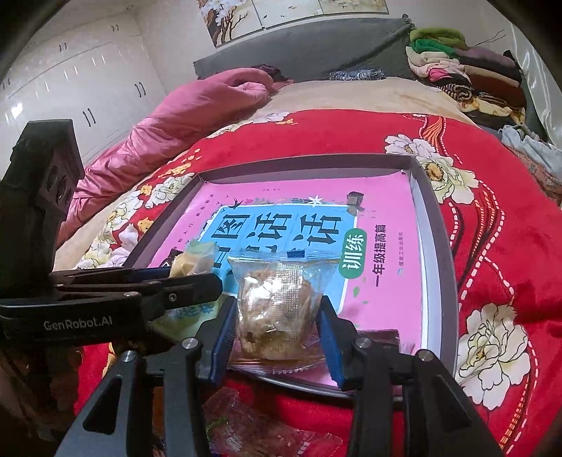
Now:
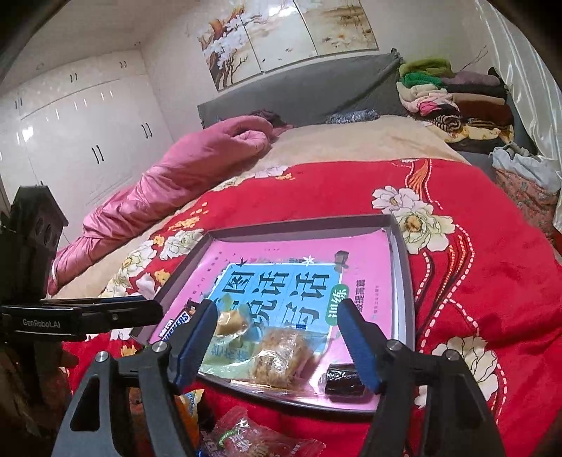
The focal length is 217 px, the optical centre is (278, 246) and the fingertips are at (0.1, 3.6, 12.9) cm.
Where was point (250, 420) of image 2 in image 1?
[242, 406]
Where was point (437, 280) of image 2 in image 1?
[468, 234]
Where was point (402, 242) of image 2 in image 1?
[429, 186]
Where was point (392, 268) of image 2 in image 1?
[416, 215]
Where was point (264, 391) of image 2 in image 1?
[264, 369]
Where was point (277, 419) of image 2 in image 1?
[279, 406]
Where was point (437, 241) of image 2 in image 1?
[462, 193]
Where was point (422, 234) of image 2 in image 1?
[444, 184]
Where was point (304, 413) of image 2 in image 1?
[314, 399]
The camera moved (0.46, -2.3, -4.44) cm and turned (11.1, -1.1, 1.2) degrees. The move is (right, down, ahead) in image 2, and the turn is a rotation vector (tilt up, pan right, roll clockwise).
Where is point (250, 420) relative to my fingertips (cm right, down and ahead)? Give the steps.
In image 1: (242, 406)
Lens distortion: too large to triangulate
Estimated depth ≈ 12.1 cm
Right of the camera ≈ -2.1 cm
Down from the camera ≈ 13.0 cm
From the fingertips = (right, down, depth) − fingertips = (-2.1, 13.0, 12.1) − (0.1, 3.6, 12.9) = (-2.2, 9.4, -0.8) cm
Would the fingertips close on that exact spot? no
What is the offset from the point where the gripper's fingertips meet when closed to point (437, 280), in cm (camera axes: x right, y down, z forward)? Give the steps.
In image 1: (468, 234)
Lens distortion: too large to triangulate
Estimated depth ≈ 16.8 cm
Right of the camera ≈ 15.5 cm
Down from the camera ≈ 3.4 cm
From the fingertips = (right, down, depth) − fingertips = (15.5, 3.4, 16.8) − (0.1, 3.6, 12.9) = (15.4, -0.2, 3.9) cm
Would the fingertips close on that exact spot? no
